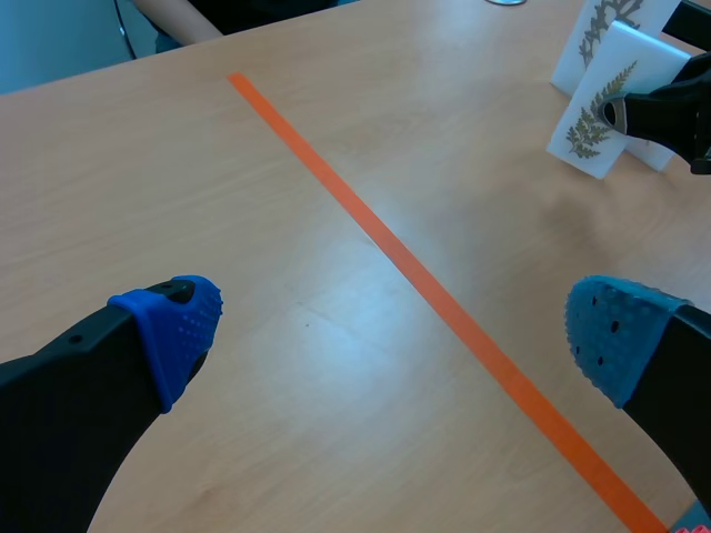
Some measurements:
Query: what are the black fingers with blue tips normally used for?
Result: gripping and picking up objects
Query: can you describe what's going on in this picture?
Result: A pale wooden table is seen from a robot's wrist camera, with two dark gripper fingers with blue tips at the left and right edges. A strip of tape runs diagonally across the table, and at the upper right another dark gripper is at some white pieces with plant designs. Part of a person's arm shows at the top left, beyond the table.
Query: The surface at <73, 91>: less than 10 inches from camera? Yes or no?
Result: no
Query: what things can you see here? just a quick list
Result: table, orange tape, gripper fingers, white pieces with plant designs, person's arm
Query: Using depth, how far is the surface at <73, 91> from the held card at <592, 118>? Roughly is fine. Don't use digits.
Result: twenty-one inches
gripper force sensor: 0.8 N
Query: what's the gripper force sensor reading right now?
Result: The gripper force sensor reads 0.8 N.
